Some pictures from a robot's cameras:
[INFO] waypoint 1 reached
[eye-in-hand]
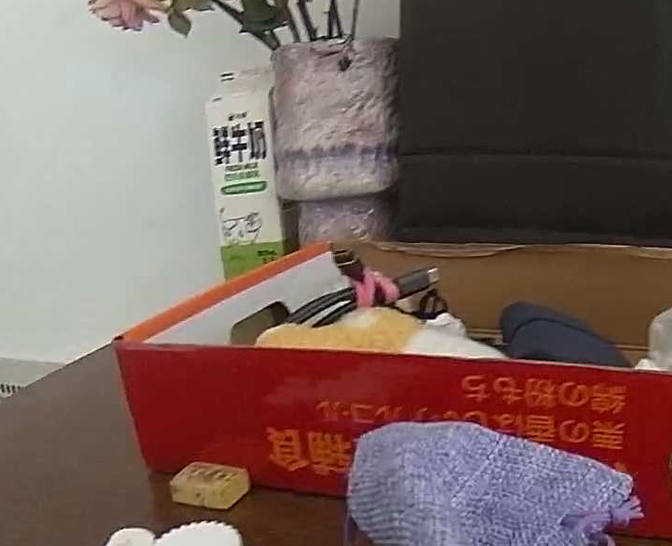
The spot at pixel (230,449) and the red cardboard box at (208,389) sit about 0.031m from each other.
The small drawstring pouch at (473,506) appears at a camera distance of 0.143m.
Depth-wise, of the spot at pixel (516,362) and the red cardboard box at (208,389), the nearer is the spot at pixel (516,362).
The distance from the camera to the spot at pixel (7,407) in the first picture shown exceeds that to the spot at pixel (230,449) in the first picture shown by 0.178m.
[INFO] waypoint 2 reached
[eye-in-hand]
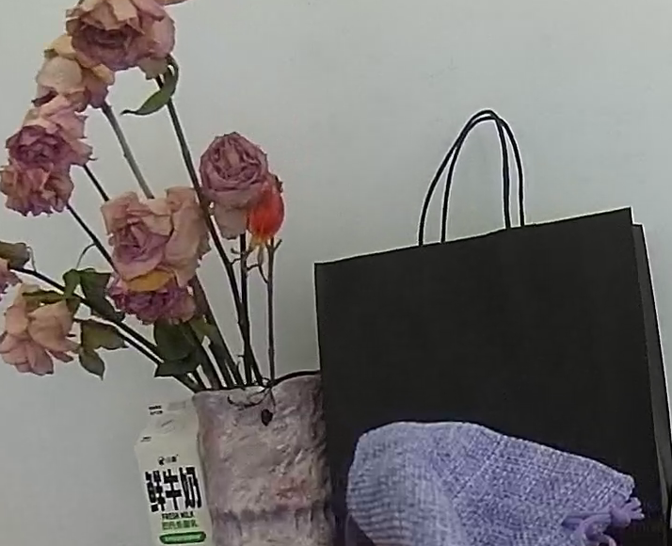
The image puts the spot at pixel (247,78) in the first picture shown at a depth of 0.713m.
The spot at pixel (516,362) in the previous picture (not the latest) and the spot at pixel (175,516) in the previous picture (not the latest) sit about 0.170m from each other.
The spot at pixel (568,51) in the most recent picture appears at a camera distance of 0.556m.
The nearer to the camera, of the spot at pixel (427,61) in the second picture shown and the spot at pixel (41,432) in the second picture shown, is the spot at pixel (427,61) in the second picture shown.
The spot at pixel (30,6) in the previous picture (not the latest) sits 0.993m from the camera.
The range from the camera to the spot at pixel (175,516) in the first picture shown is 0.300m.
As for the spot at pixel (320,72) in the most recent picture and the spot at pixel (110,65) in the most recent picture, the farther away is the spot at pixel (320,72) in the most recent picture.
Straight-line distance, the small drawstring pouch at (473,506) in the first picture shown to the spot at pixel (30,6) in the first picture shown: 1.117m.
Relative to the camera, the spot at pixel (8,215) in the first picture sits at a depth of 1.117m.
